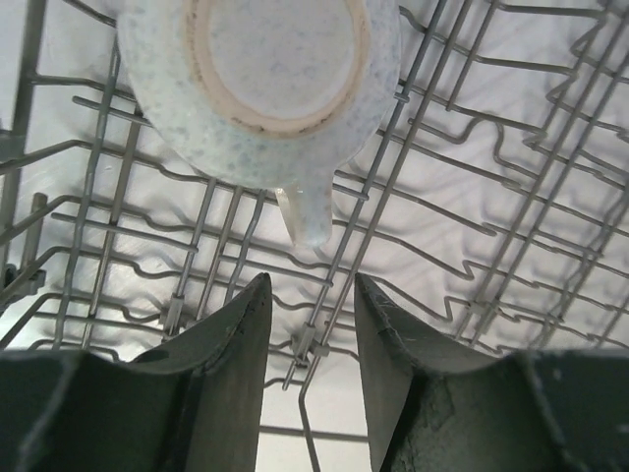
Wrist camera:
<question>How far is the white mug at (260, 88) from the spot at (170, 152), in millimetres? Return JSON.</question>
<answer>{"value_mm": 107}</answer>
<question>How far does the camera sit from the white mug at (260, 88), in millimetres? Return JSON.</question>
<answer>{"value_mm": 110}</answer>
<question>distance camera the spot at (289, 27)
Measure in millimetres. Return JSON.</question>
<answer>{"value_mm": 105}</answer>
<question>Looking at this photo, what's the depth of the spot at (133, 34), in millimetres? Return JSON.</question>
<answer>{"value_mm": 107}</answer>
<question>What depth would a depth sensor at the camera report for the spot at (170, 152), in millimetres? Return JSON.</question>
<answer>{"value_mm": 198}</answer>
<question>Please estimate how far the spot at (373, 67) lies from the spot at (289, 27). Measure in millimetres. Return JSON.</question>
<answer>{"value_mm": 29}</answer>
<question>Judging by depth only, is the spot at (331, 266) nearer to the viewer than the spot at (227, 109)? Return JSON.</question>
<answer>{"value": false}</answer>
